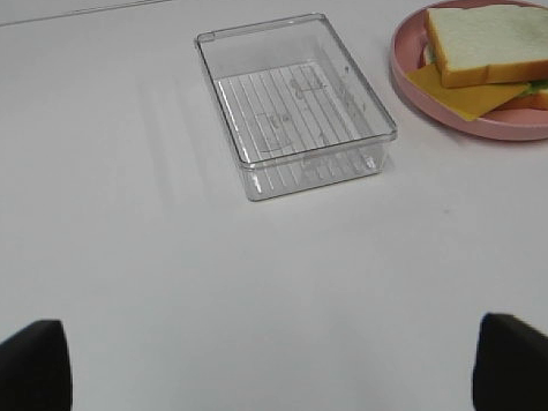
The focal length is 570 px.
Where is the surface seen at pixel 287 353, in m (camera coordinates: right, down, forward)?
(0.009, 0.100, 0.384)

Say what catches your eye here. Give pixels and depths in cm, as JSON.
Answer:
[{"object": "plate", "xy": [504, 128], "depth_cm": 49.8}, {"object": "sandwich", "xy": [498, 42], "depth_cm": 53.3}]

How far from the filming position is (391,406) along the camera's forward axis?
1.184 ft

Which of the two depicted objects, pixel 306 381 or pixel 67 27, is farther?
pixel 67 27

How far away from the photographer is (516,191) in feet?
1.576

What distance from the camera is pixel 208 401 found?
1.194 ft

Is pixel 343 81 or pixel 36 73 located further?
pixel 36 73

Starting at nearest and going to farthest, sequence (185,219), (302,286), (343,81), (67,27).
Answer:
(302,286) < (185,219) < (343,81) < (67,27)

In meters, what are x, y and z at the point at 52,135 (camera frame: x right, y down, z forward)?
(-0.205, -0.065, 0.530)

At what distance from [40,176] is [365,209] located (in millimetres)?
280

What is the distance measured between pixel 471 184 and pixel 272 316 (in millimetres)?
212

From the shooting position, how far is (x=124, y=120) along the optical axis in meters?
0.544

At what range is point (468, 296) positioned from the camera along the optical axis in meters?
0.414

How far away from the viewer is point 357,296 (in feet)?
1.359

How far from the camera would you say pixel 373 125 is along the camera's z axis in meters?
0.496

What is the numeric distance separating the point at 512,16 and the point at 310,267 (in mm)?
333

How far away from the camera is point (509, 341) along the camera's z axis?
0.106 meters

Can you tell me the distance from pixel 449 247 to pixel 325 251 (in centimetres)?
9.5
